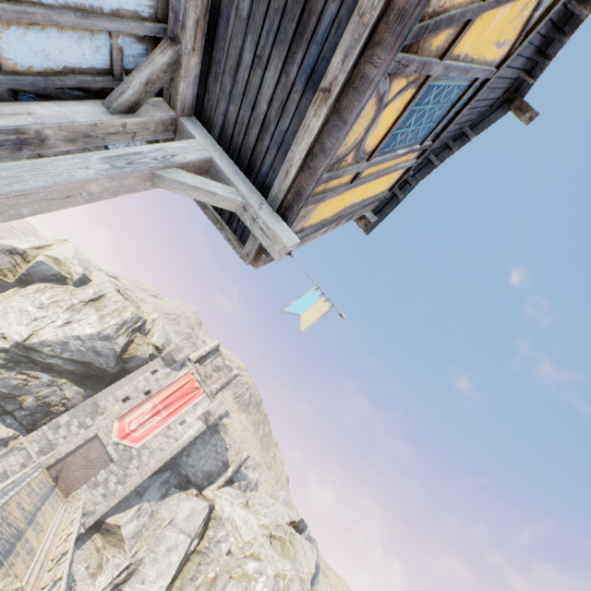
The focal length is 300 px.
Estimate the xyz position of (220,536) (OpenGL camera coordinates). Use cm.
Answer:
(-727, -2333, -2855)

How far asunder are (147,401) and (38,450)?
8.49 metres

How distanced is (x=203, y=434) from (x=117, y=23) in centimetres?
3738

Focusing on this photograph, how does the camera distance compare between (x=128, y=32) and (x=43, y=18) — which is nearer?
(x=43, y=18)

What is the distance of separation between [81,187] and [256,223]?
143 cm

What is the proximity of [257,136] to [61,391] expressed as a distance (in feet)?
112

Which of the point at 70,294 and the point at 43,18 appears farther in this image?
the point at 70,294

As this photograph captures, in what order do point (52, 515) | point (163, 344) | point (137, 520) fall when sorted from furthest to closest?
point (163, 344)
point (137, 520)
point (52, 515)

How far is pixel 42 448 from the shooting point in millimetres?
24516

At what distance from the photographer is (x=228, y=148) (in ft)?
10.0

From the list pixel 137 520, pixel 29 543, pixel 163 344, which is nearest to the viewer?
pixel 29 543

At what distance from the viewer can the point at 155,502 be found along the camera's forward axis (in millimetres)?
28078

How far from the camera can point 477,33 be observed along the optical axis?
2.51m

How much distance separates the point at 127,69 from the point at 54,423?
32.5m

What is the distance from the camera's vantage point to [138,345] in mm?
32812

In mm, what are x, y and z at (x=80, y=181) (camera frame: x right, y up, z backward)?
(-1618, 859, -2227)

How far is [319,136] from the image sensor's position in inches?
92.1

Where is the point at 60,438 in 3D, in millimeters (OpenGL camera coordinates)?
(-20119, -12214, -25297)

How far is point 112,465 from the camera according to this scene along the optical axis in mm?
26453

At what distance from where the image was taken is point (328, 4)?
6.14 feet

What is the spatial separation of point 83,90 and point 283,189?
1991 mm

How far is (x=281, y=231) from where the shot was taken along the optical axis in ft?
9.41

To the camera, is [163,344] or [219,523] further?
[163,344]
